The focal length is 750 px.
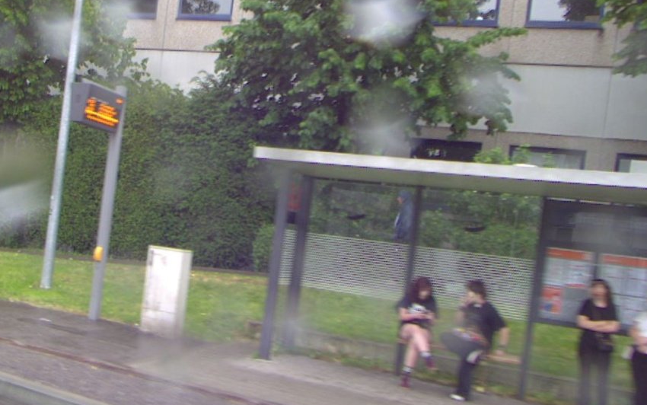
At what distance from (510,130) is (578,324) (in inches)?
450

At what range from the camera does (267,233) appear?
16052mm

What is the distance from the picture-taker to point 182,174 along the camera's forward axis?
17.0 m

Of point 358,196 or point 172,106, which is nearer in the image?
point 358,196

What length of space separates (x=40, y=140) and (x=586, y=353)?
13.6m

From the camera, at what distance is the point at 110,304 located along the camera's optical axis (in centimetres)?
1164

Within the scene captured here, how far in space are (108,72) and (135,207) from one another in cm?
711

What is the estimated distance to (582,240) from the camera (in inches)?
364

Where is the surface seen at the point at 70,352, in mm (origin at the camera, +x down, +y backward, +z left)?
(1606, -7947, 2799)

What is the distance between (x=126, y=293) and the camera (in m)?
12.3

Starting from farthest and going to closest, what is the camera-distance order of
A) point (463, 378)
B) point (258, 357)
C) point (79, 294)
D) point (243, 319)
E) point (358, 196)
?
1. point (358, 196)
2. point (79, 294)
3. point (243, 319)
4. point (258, 357)
5. point (463, 378)

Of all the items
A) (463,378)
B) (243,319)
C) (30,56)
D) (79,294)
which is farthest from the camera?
(30,56)

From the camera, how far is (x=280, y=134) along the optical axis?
1712 cm

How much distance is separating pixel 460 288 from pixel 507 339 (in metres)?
0.88

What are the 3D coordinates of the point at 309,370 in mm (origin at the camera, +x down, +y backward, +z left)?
(1986, -9257, 193)

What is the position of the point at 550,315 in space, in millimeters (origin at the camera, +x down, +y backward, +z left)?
(1286, -9321, -2601)

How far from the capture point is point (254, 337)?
10.8 metres

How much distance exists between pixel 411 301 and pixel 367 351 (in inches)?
49.3

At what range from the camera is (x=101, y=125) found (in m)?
9.89

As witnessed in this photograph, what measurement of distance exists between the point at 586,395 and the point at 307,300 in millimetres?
4644

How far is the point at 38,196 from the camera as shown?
1759cm

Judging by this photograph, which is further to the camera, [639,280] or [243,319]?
[243,319]

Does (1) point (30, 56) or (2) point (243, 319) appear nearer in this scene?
(2) point (243, 319)
